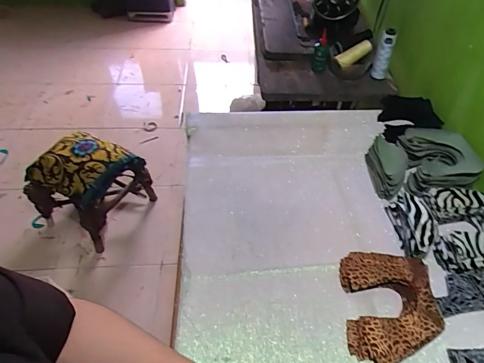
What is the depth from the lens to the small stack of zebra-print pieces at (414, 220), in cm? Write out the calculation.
Opposite edges: (400, 191), (427, 254)
True span across the line of sight ≈ 12.7 cm
Apparent span = √((427 − 400)² + (254 − 191)²) = 69 px
Focal length ≈ 360 px
Distance from the camera = focal length × true span ÷ apparent span = 360 × 12.7 ÷ 69 = 66.3 cm
